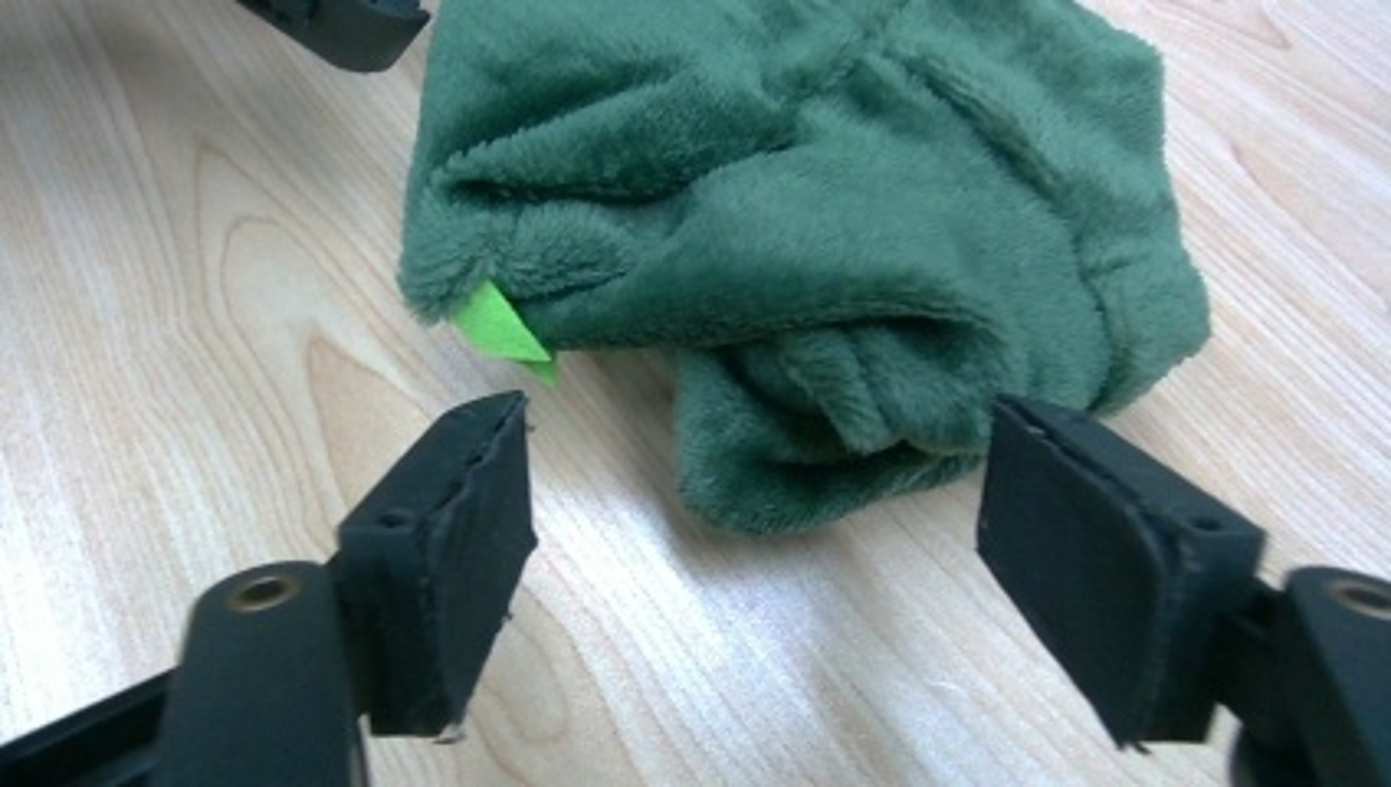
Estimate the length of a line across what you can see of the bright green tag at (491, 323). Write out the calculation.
Real size ≈ 1.8 cm
Opposite edges: (467, 295), (533, 373)
Apparent size = √((533 − 467)² + (373 − 295)²) = 102 px
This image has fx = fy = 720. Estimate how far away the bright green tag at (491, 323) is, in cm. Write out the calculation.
Depth = focal length × real size ÷ apparent size = 720 × 1.8 ÷ 102 = 12.7 cm
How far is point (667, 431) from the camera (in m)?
0.15
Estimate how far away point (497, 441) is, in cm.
8.5
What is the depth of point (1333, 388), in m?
0.16
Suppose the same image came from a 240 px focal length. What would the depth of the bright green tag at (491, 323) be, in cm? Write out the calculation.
Depth = focal length × real size ÷ apparent size = 240 × 1.8 ÷ 102 = 4.2 cm
